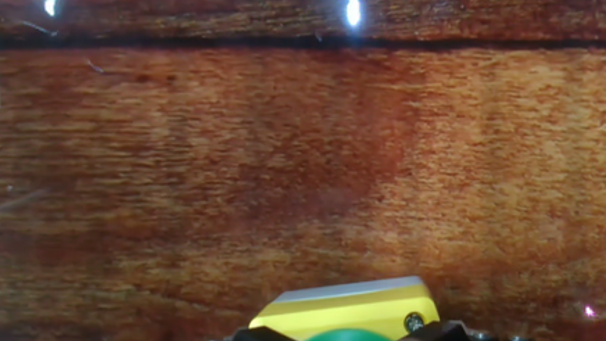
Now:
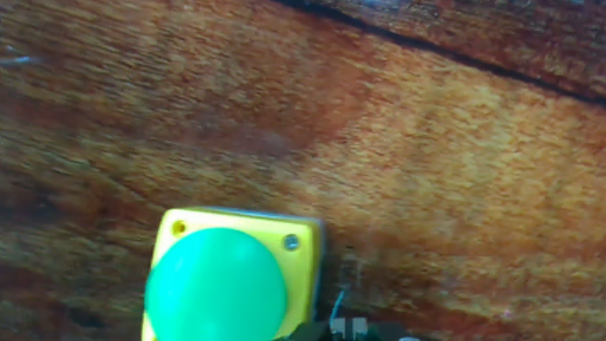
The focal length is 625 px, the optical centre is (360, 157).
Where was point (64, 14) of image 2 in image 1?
[59, 132]
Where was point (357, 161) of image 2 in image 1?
[430, 190]
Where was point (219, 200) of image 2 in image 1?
[292, 281]
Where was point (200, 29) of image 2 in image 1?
[213, 103]
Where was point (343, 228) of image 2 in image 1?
[440, 268]
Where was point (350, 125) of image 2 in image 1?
[409, 153]
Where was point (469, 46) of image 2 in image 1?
[510, 28]
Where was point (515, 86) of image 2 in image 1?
[574, 55]
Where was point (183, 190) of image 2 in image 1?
[249, 284]
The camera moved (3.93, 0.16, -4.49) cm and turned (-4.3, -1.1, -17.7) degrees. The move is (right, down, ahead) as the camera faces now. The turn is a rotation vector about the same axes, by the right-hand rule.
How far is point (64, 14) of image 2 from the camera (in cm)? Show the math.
Same point in image 1: (59, 132)
Lens distortion: small
Corrected for the turn = (59, 132) rotated by (4.3, 1.1, 17.7) degrees = (99, -3)
Parallax in x = 99 − 64 = 35 px
Pixels from centre = 99 − 360 = -261 px
Depth = (focal length × move right − pixels from centre × move ahead) ÷ parallax = (625 × 3.93 − (-261) × (-4.49)) ÷ 35 = (2456.25 − 1171.89) ÷ 35 = 1284.36 ÷ 35 = 36.7 cm
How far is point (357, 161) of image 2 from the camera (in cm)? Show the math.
Same point in image 1: (430, 190)
Lens distortion: small
Corrected for the turn = (430, 190) rotated by (4.3, 1.1, 17.7) degrees = (436, 165)
Parallax in x = 436 − 357 = 79 px
Pixels from centre = 436 − 360 = 76 px
Depth = (focal length × move right − pixels from centre × move ahead) ÷ parallax = (625 × 3.93 − 76 × (-4.49)) ÷ 79 = (2456.25 − (-341.24)) ÷ 79 = 2797.49 ÷ 79 = 35.4 cm
